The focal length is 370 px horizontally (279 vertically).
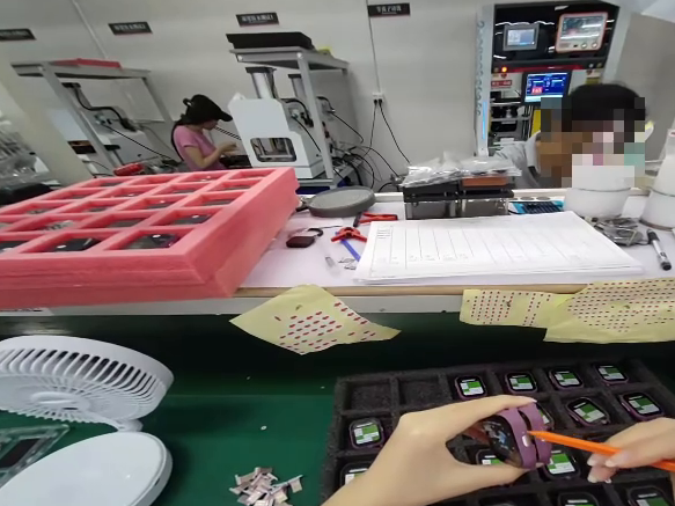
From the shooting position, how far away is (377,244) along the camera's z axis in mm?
481

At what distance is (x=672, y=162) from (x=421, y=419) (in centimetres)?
51.4

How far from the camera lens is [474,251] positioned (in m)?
0.416

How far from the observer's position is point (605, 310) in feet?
1.084

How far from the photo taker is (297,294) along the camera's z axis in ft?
1.356

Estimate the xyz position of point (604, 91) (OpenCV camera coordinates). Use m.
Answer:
(0.593, -0.484, 0.809)

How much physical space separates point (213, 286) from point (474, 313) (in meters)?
0.264

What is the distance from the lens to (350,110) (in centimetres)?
318.3

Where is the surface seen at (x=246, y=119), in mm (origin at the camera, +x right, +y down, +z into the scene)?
(-452, -938, 2437)

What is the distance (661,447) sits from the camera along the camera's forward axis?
0.409 feet

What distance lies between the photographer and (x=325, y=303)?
414mm

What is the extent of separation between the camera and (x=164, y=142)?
3627 millimetres

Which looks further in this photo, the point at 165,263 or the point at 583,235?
the point at 583,235

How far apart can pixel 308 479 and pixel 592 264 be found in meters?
0.448

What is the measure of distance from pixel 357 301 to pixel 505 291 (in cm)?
15.9

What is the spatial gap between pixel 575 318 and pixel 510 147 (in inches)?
36.11

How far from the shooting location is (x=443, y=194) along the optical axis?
1.850 ft

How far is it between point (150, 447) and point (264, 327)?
0.745 feet

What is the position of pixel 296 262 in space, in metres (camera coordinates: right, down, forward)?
(-0.046, 0.016, 0.474)
